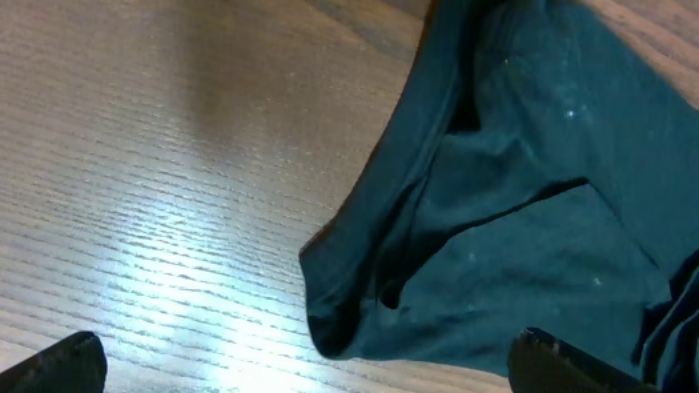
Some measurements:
**Tell me how far the end effector's fingertips are from the fabric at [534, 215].**
Around 7.0 inches.

